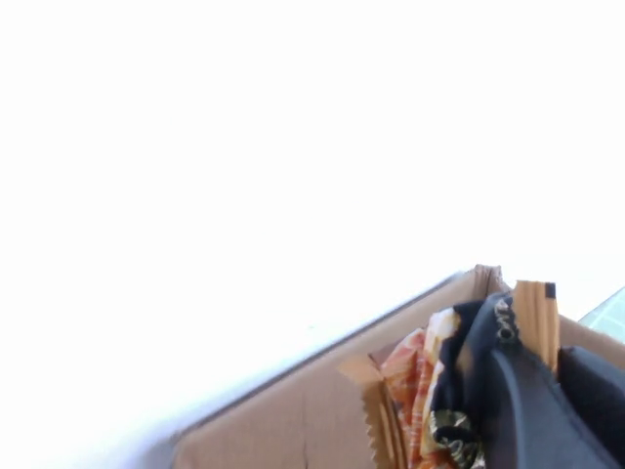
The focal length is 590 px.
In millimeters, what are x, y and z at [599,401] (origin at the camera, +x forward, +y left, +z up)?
(95, -46, -25)

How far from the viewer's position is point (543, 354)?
104mm

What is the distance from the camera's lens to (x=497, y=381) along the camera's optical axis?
0.105 meters

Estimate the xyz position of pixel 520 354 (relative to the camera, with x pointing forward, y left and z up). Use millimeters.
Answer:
(106, -38, -20)

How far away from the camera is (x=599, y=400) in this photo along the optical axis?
0.310 feet

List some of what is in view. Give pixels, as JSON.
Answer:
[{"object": "small snack packet", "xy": [415, 382]}, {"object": "cardboard box wall", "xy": [294, 411]}]

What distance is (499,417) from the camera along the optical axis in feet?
0.333

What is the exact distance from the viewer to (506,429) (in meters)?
0.096

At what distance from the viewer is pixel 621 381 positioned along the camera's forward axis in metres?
0.095

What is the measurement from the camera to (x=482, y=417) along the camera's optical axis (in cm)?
11.3

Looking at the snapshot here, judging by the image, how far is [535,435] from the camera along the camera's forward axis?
0.080 meters
